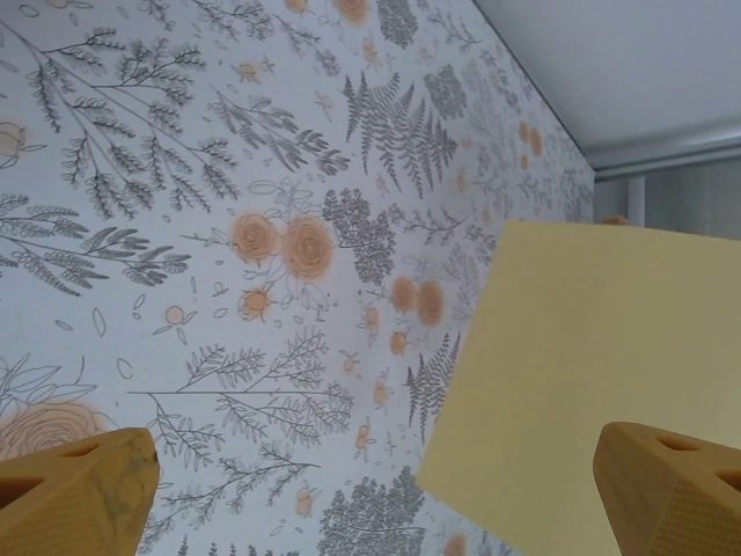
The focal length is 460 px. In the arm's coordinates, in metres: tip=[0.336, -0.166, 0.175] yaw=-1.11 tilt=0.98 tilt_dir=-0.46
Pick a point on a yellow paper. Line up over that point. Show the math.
Yellow paper: pixel (606, 323)
Spot straight below the gripper: (94, 380)
Error right in the picture ≈ 0.201 m
Error up in the picture ≈ 0.020 m
Picture right, in the arm's axes = (cos(yaw), sin(yaw)) = (cos(-1.11), sin(-1.11)) = (0.445, -0.896)
Picture up, in the arm's axes = (-sin(yaw), cos(yaw)) = (0.896, 0.445)
Move = error right × picture right + error up × picture up = 0.201 × (0.445, -0.896) + 0.020 × (0.896, 0.445) = (0.107, -0.171) m
Target = tip + move = (0.336, -0.166) + (0.107, -0.171) = (0.443, -0.337) m
Length of the move = √(0.107² + (-0.171)²) = 0.202 m
Lined up to begin with (within 0.02 m)? 0.202 ≥ 0.02, so no
